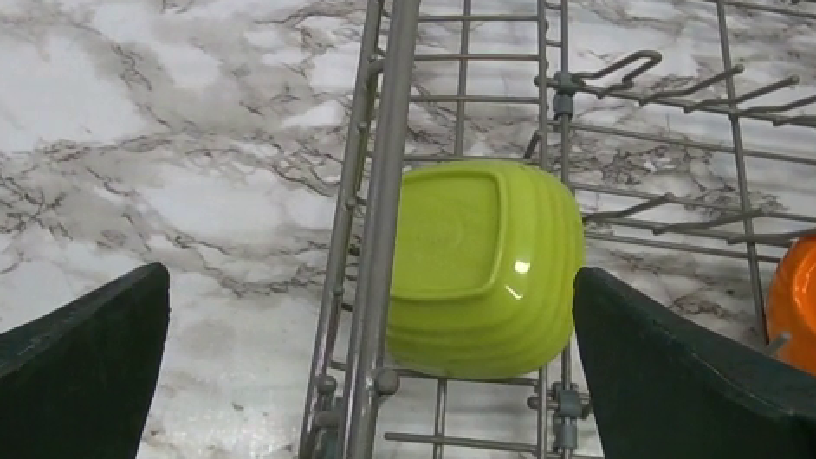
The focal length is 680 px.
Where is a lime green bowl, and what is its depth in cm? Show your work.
Pixel: (489, 245)
Edges: (475, 378), (499, 162)
Size in pixels = √((499 − 475)² + (378 − 162)²) = 217 px
True size ≈ 9.3 cm
Depth = focal length × true size / size in pixels = 680 × 9.3 / 217 = 29.1 cm
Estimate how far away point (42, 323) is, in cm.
10.9
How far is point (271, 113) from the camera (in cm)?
42.2
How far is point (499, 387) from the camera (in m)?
0.36
